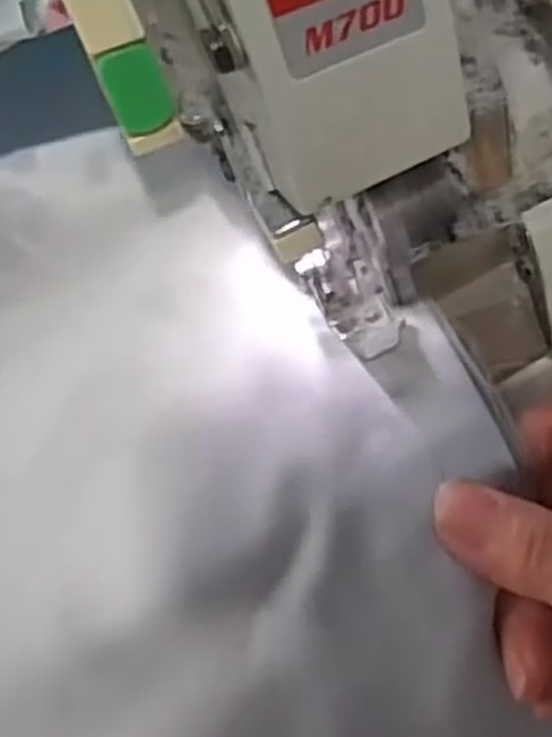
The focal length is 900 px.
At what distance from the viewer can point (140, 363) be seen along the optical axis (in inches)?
10.74

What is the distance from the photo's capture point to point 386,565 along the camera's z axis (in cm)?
24.8

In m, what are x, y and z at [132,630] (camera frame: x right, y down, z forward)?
(-0.034, 0.062, 0.256)

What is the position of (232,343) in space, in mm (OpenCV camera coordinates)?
(-12, -8, 270)

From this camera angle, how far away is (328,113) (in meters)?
0.194

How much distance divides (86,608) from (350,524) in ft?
0.222

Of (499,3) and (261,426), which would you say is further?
(261,426)

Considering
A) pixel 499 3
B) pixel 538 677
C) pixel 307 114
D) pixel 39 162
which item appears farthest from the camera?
pixel 39 162

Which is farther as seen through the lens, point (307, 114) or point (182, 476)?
point (182, 476)

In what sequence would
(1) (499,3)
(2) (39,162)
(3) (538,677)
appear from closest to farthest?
(1) (499,3) < (3) (538,677) < (2) (39,162)

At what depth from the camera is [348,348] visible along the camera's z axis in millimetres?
264

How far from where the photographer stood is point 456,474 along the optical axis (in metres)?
0.248

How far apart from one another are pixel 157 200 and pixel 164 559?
105mm

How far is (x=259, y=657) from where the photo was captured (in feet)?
0.836

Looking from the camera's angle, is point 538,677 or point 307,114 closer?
point 307,114

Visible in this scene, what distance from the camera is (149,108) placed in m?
0.217

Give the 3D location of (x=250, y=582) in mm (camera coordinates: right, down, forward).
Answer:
(-5, 52, 252)

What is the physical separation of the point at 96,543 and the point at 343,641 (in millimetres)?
67

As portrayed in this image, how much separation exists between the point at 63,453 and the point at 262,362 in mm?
57

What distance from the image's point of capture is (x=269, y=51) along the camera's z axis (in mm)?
180

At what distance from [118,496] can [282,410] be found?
0.047 metres

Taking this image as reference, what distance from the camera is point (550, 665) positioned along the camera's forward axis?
246 millimetres

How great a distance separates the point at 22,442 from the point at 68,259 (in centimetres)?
5.4
